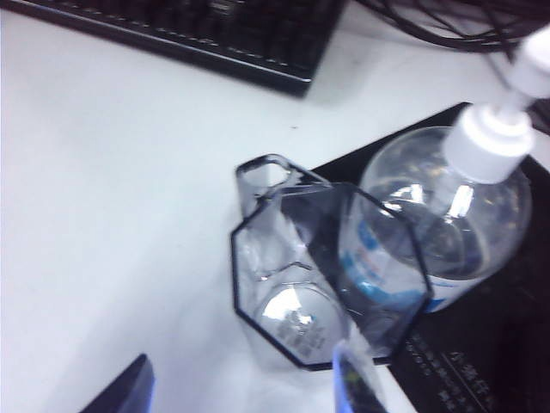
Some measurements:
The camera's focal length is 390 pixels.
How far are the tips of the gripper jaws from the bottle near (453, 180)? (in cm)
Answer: ~13.0 centimetres
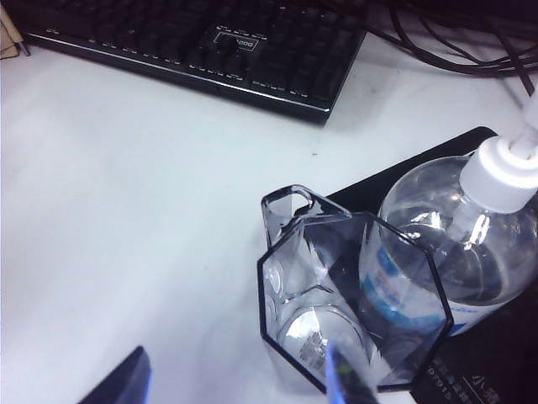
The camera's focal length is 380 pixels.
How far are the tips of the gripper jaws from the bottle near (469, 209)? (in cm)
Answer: ~13.7 centimetres
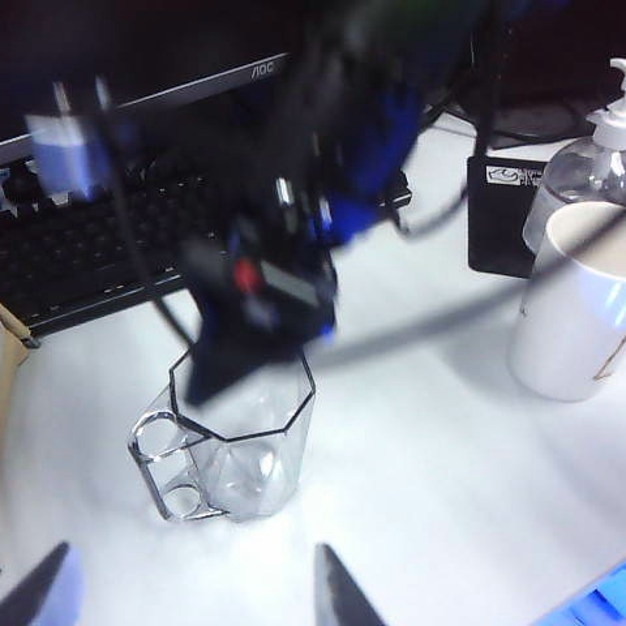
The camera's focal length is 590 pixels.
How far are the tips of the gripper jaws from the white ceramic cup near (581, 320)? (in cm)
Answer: ~35.8 centimetres
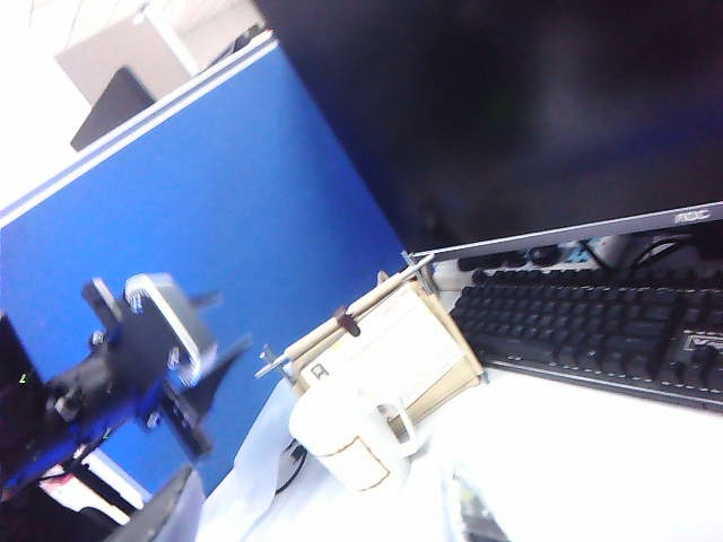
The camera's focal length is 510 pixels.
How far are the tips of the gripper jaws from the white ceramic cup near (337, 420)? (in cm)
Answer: ~41.9 centimetres
